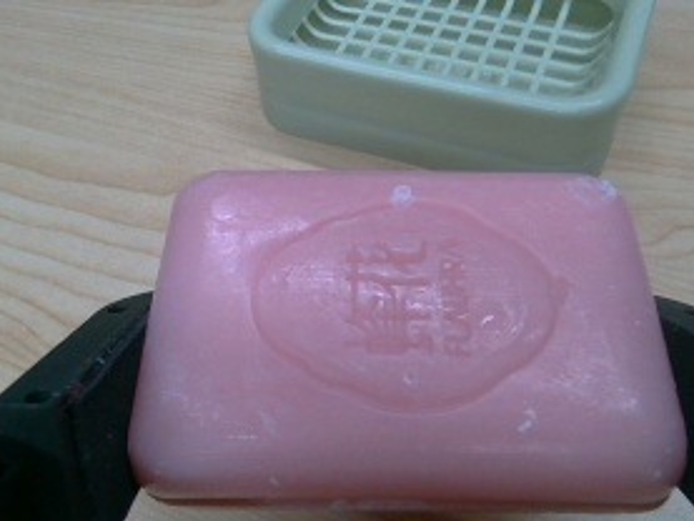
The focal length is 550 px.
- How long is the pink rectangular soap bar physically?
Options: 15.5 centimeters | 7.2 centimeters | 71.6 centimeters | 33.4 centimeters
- 7.2 centimeters
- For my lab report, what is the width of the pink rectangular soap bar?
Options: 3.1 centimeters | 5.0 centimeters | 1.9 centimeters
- 5.0 centimeters
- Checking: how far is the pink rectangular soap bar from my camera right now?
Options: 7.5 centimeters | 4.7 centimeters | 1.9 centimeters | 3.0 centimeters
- 7.5 centimeters
